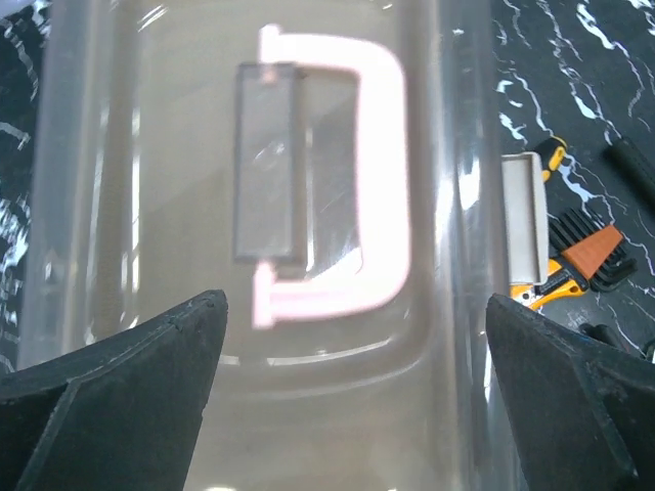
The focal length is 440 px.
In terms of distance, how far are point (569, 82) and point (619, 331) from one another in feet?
0.753

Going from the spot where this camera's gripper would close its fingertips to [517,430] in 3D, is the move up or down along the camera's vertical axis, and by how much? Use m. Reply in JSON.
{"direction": "down", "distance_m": 0.032}

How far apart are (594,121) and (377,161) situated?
0.319 meters

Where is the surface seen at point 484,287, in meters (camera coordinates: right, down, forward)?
(0.062, 0.017, 0.169)

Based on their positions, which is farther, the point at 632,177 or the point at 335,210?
the point at 632,177

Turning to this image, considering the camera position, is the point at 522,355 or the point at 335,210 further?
the point at 335,210

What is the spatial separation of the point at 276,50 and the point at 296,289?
9.7 centimetres

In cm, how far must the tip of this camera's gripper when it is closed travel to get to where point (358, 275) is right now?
1.9

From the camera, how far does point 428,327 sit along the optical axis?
16.7cm

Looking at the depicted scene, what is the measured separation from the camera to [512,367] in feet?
0.397

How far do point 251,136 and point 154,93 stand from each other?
0.047 meters

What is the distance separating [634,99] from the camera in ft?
1.265

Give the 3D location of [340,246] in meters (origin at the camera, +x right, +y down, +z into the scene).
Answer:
(0.005, 0.000, 0.169)

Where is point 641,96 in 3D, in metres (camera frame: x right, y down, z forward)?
(0.291, -0.138, 0.386)

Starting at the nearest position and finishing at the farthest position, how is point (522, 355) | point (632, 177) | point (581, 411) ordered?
point (581, 411) → point (522, 355) → point (632, 177)

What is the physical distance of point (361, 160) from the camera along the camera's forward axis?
0.173 metres

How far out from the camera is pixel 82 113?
0.186 metres

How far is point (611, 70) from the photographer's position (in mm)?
391

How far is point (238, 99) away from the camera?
17.8 cm

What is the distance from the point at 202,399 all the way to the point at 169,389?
0.024 m

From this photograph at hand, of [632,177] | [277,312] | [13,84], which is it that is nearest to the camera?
[277,312]

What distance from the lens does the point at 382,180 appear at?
17.2cm

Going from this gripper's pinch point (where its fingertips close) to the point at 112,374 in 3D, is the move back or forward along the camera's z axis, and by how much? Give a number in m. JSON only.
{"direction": "back", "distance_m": 0.064}

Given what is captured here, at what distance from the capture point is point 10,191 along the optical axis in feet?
1.342

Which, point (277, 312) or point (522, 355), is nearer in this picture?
point (522, 355)

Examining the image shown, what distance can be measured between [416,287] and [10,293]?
38.0 centimetres

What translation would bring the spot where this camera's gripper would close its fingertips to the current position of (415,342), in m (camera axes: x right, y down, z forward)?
(0.024, 0.018, 0.018)
